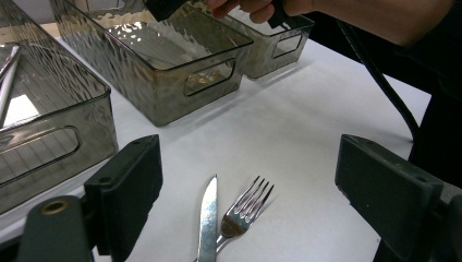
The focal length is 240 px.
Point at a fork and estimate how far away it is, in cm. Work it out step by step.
Pixel: (243, 213)
Edge pixels: (229, 207), (251, 224)
Span in pixels = √((251 - 229)² + (224 - 207)²) = 28 px
Real span ≈ 2.4 cm
Depth = focal length · real span / span in pixels = 240 · 2.4 / 28 = 20.6 cm
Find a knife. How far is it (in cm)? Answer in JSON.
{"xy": [207, 235], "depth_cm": 19.7}
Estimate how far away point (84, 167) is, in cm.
21.3
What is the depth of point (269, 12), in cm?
26.2
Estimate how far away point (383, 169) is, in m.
0.074
